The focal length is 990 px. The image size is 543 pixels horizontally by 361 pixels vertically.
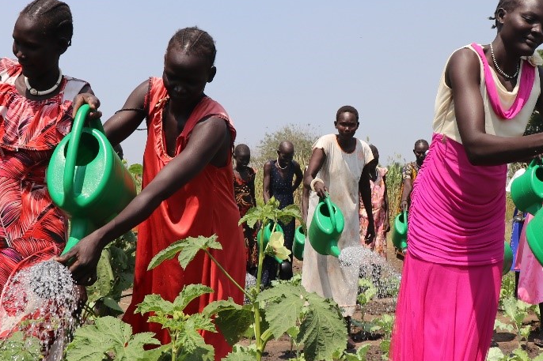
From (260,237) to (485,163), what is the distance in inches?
29.2

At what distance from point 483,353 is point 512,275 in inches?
288

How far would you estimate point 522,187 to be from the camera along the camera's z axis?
3856 millimetres

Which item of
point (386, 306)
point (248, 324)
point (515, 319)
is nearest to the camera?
point (248, 324)

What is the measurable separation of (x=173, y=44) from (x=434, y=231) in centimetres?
99

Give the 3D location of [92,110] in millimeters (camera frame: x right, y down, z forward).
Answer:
(-496, -194, 2821)

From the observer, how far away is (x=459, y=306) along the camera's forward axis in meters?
3.11

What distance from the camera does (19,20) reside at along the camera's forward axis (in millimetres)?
2900

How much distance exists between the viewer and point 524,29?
2.91m

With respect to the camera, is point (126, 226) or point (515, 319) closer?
point (126, 226)

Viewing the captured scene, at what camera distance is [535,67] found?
3.14 meters

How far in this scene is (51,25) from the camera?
2925 mm

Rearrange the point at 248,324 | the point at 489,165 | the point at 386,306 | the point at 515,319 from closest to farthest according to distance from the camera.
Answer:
the point at 248,324 → the point at 489,165 → the point at 515,319 → the point at 386,306

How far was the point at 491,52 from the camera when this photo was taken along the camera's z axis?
3036mm

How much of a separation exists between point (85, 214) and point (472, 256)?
47.4 inches

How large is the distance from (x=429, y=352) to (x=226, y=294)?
683mm

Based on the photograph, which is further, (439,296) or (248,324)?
(439,296)

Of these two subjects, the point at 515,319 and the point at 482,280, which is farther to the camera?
the point at 515,319

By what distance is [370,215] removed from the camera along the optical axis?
23.8 ft

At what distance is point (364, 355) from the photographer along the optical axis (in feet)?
17.4

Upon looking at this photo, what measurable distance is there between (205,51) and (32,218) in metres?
0.70

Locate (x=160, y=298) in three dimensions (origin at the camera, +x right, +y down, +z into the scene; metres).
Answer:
(-0.25, 0.27, 2.25)

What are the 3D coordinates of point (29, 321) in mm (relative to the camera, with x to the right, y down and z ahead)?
(-565, 332, 2381)
